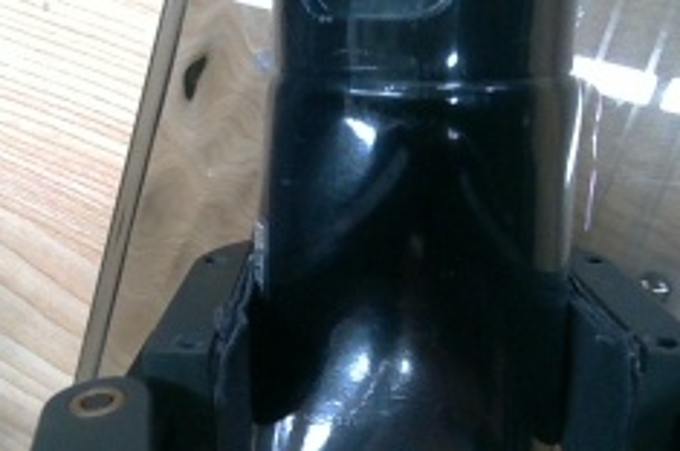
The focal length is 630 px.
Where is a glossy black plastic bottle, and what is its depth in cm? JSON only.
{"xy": [415, 241], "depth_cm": 7.4}
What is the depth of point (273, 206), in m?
0.079
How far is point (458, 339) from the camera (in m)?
0.076
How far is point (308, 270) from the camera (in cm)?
7.7
